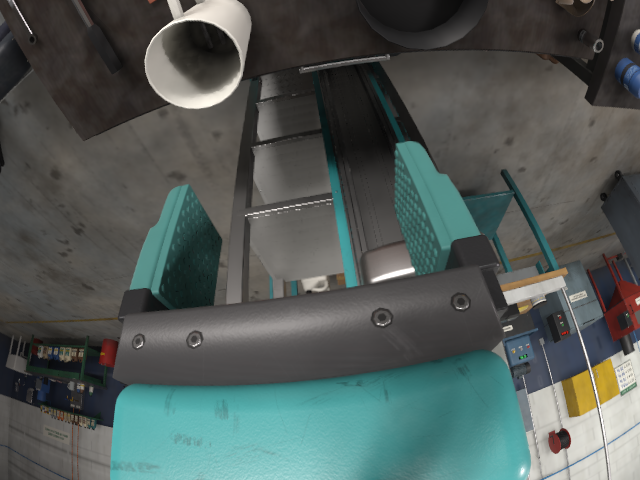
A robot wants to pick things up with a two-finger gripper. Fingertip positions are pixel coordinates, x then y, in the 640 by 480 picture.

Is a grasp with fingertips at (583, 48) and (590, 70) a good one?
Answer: No

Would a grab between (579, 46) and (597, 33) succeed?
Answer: Yes

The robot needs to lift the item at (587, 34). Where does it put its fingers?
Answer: [[583, 48], [593, 28]]

